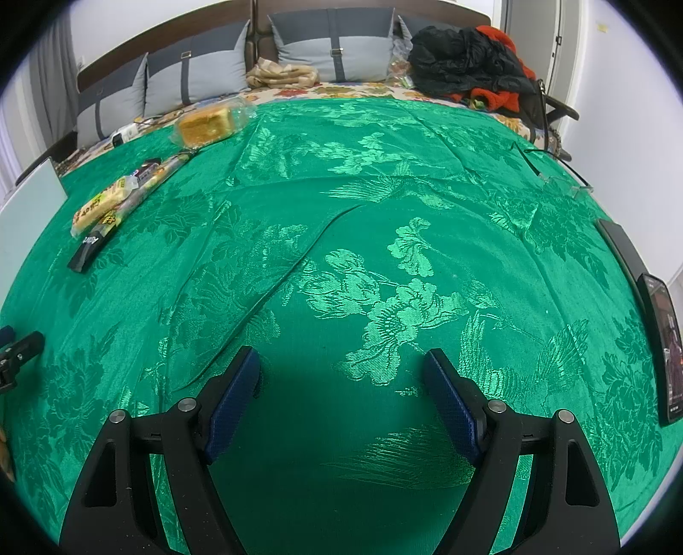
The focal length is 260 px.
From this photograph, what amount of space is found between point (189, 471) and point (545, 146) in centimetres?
131.4

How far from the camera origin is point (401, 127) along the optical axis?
1.006 ft

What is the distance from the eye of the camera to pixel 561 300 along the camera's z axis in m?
0.13

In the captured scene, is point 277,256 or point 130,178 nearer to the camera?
point 277,256

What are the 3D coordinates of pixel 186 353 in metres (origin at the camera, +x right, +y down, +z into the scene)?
(-0.078, 0.036, 0.117)

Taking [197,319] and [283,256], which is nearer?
[197,319]

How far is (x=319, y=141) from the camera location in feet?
0.88

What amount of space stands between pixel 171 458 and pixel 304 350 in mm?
80

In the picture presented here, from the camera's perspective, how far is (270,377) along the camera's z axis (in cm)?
11.2

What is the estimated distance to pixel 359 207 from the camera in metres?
0.19

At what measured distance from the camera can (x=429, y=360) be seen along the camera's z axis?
0.350 ft

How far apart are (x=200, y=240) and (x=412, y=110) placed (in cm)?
41.2

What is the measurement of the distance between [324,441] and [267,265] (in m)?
0.10

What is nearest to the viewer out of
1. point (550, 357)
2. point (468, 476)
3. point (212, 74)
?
point (468, 476)

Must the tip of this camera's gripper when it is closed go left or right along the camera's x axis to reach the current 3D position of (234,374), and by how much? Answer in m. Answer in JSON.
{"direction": "left", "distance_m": 0.039}

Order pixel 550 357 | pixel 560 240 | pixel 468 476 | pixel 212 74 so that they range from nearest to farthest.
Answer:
pixel 468 476, pixel 550 357, pixel 560 240, pixel 212 74

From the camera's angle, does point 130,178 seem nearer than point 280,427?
No

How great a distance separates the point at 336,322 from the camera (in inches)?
5.14

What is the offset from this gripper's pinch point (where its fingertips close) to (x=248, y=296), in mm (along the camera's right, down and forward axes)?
(-50, -29, 10)

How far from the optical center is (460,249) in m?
0.16

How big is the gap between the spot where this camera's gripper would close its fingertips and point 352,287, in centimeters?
3.7

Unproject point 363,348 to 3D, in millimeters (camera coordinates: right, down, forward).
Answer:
(12, 31, 122)

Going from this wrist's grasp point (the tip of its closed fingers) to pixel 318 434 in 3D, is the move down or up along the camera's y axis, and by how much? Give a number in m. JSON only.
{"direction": "down", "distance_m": 0.027}

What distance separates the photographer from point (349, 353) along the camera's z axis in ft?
0.39

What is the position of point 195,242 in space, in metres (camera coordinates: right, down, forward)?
(-0.102, -0.029, 0.168)

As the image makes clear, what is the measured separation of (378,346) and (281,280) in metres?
0.07

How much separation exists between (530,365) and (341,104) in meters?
0.47
